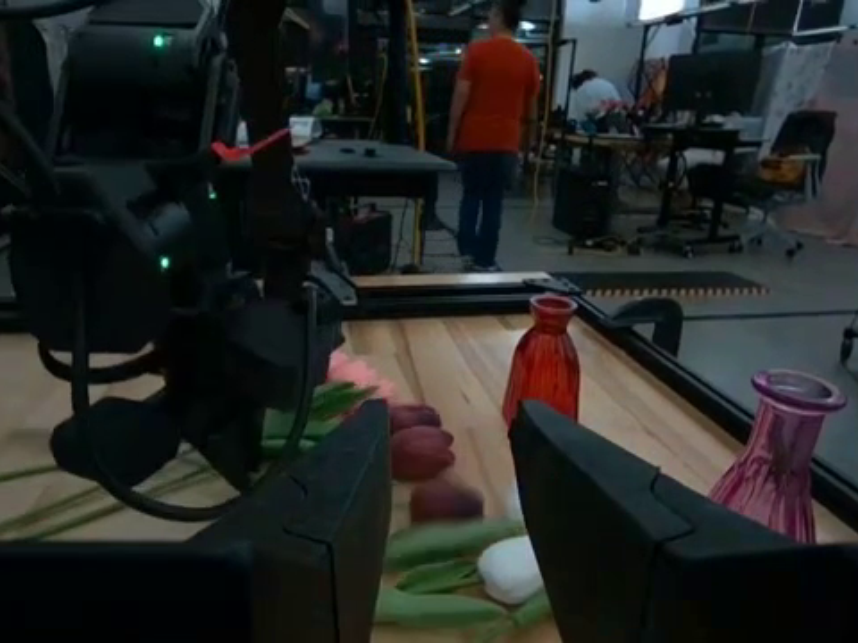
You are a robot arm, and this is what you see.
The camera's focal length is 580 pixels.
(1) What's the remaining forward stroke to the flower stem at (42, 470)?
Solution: 24.6 cm
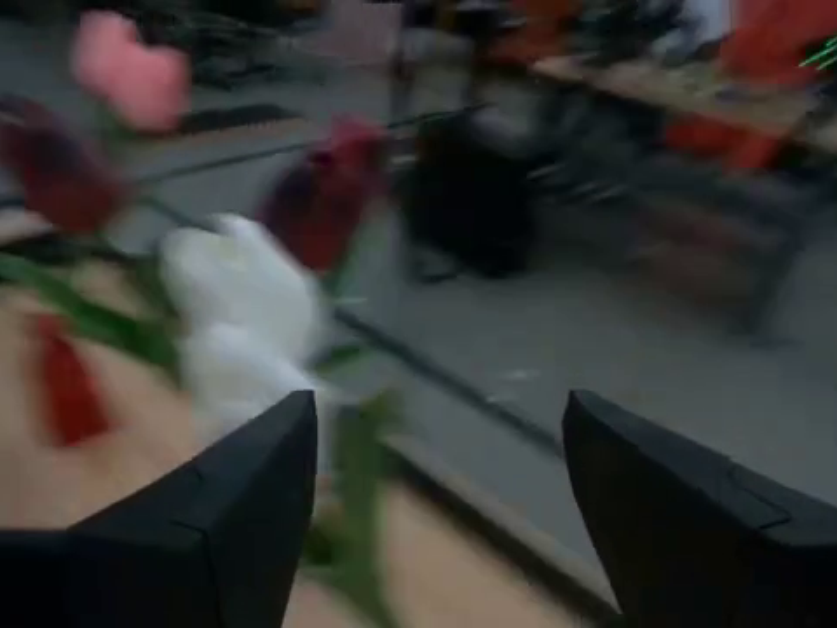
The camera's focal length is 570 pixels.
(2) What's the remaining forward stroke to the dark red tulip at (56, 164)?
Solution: 9.8 cm
